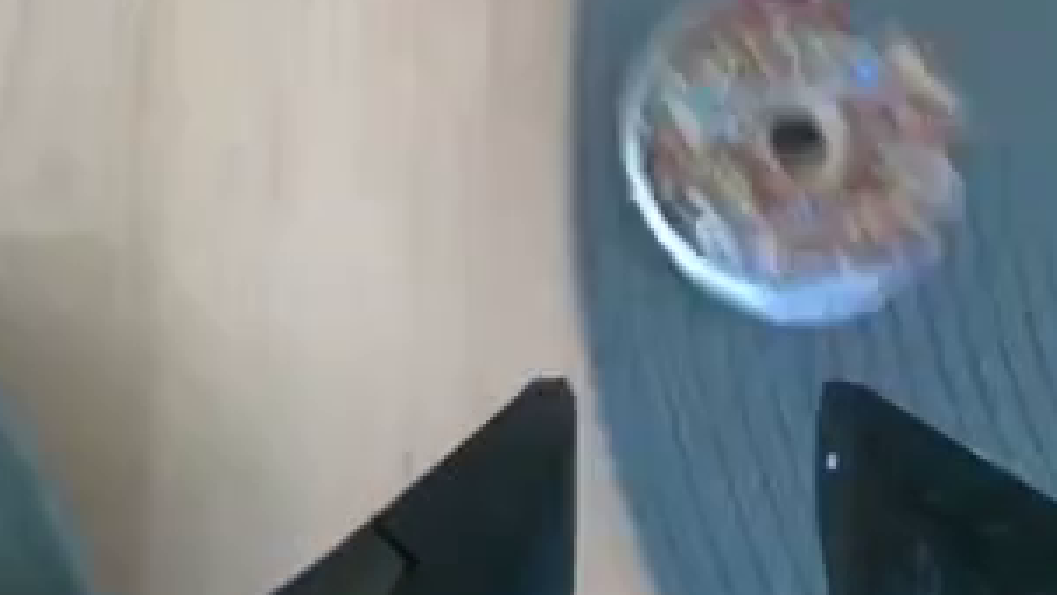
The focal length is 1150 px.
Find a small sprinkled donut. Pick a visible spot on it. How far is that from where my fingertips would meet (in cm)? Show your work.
Where the fingertips would meet: at (706, 463), depth ~ 10.9 cm
Small sprinkled donut: at (799, 194), depth ~ 16.9 cm
Ahead = object depth - fingertip depth = 16.9 - 10.9 = 6.0 cm
Right of the fingertips ~ 2.0 cm
Down from the fingertips ~ -2.9 cm
Distance = sqrt(ahead**2 + right**2 + down**2) = sqrt(6.0**2 + 2.0**2 + (-2.9)**2) = 7.0 cm
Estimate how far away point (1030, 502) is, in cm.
8.1
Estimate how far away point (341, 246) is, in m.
0.16
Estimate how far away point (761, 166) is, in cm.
17.0
